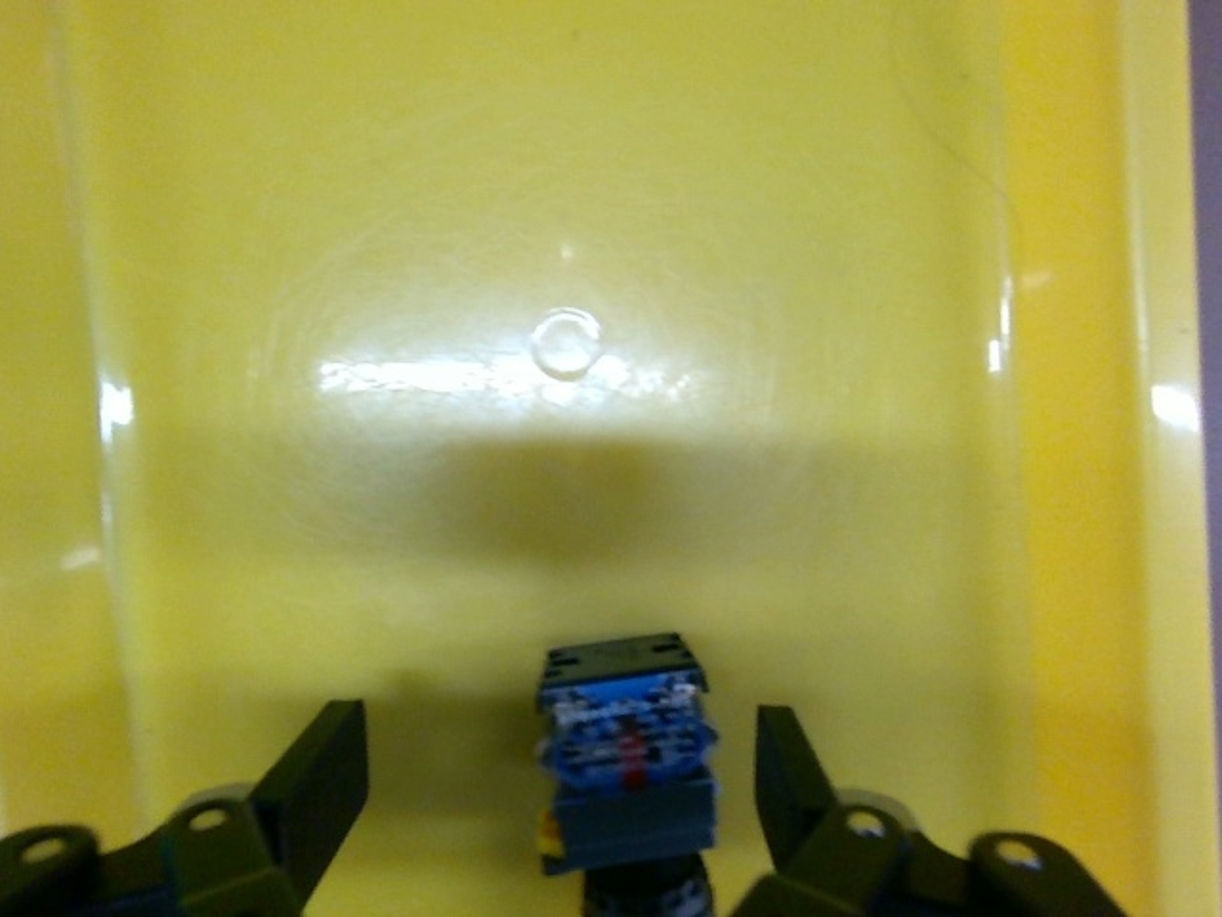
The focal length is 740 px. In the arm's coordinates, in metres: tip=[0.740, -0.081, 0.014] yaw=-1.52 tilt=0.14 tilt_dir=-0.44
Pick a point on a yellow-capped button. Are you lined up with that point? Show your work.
Yellow-capped button: at (627, 755)
Going straight down, the gripper lands at: (567, 730)
Error right in the picture ≈ 0.012 m
Error up in the picture ≈ -0.001 m
Picture right, in the arm's axes = (cos(yaw), sin(yaw)) = (cos(-1.52), sin(-1.52)) = (0.051, -0.999)
Picture up, in the arm's axes = (-sin(yaw), cos(yaw)) = (0.999, 0.051)
Move = error right × picture right + error up × picture up = 0.012 × (0.051, -0.999) + (-0.001) × (0.999, 0.051) = (0.000, -0.012) m
Target = tip + move = (0.740, -0.081) + (0.000, -0.012) = (0.740, -0.093) m
Distance to move = √(0.000² + (-0.012)²) = 0.012 m
Lined up (within 0.02 m)? 0.012 < 0.02, so yes
